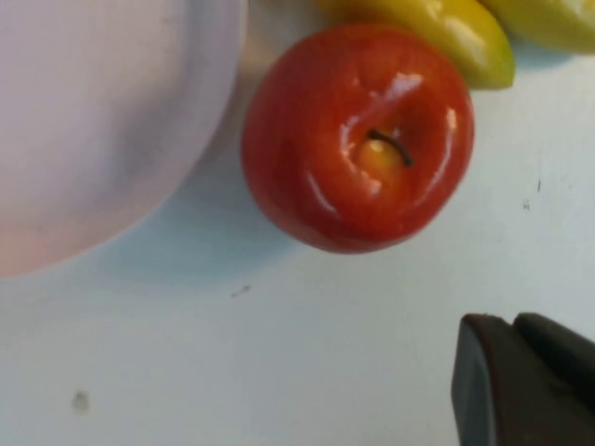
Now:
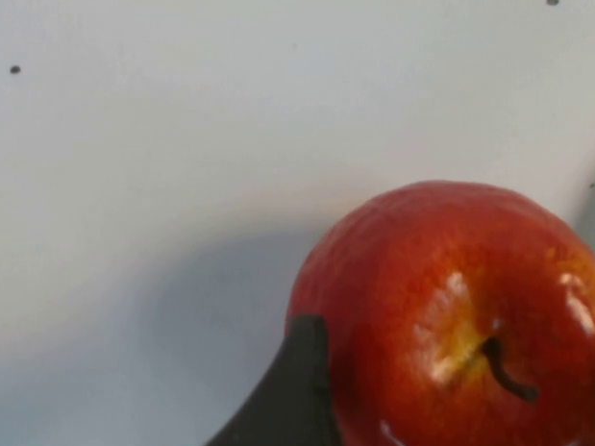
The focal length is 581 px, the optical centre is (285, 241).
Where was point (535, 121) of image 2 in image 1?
out of view
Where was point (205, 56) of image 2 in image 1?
out of view
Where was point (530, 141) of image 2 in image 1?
out of view
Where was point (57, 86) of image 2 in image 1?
out of view
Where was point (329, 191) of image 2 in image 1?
out of view
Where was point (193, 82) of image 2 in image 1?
out of view
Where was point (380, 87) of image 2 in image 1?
out of view
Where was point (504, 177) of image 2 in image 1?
out of view
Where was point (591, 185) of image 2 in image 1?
out of view
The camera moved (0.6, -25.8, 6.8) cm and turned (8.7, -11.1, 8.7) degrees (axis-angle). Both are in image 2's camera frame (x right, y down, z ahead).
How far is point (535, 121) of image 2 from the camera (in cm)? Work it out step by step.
Same point in image 1: out of view, so can't triangulate
Estimated depth ≈ 20.8 cm
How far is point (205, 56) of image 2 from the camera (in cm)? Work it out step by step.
Same point in image 1: out of view, so can't triangulate
Estimated depth ≈ 19.6 cm
